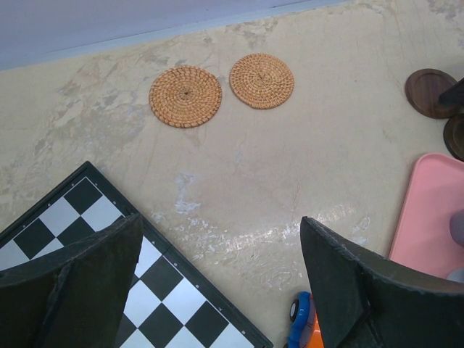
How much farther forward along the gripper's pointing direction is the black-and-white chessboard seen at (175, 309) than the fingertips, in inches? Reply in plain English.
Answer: The forward offset of the black-and-white chessboard from the gripper's fingertips along the gripper's axis is 0.7 inches.
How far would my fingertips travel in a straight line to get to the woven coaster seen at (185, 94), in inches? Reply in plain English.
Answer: The woven coaster seen at (185, 94) sits 12.4 inches from the gripper's fingertips.
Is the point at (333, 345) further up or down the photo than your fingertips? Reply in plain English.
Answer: In the photo, the point at (333, 345) appears further down.
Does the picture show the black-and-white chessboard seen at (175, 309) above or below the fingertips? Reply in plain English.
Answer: In the picture, the black-and-white chessboard seen at (175, 309) is below the fingertips.
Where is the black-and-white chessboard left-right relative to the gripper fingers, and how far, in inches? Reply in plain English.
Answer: With respect to the gripper tips, the lateral displacement of the black-and-white chessboard is 2.4 inches left.
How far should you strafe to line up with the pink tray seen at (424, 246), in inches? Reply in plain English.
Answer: The sideways correction needed to align the end effector with the pink tray is 9.9 inches right.
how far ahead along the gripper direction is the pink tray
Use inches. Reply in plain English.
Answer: Only counting the approach direction, the pink tray is forward of the fingertip plane by 3.6 inches.
